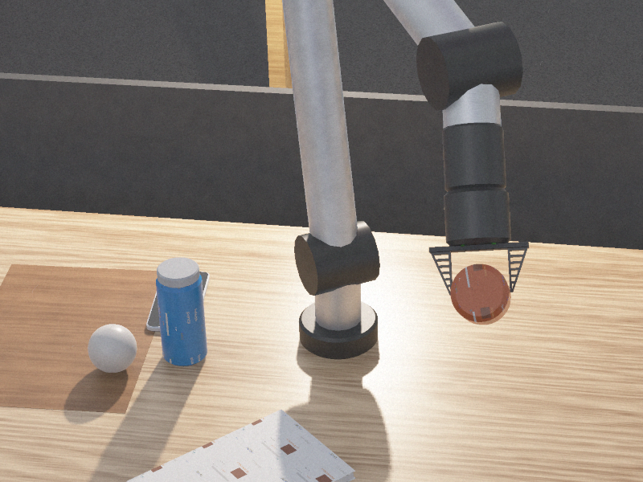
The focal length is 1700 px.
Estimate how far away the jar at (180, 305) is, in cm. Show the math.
True size ≈ 15.2 cm
Edges: (177, 257), (185, 365)
Size in pixels = sqrt((185 - 177)^2 + (365 - 257)^2) = 108 px
Depth = focal length * true size / size in pixels = 1700 * 15.2 / 108 = 239.3 cm
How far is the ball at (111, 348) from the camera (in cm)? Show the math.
True size ≈ 6.6 cm
Edges: (95, 365), (129, 331)
Size in pixels = sqrt((129 - 95)^2 + (365 - 331)^2) = 48 px
Depth = focal length * true size / size in pixels = 1700 * 6.6 / 48 = 233.8 cm
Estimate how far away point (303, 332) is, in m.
2.35
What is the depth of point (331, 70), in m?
2.20
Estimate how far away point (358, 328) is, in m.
2.35
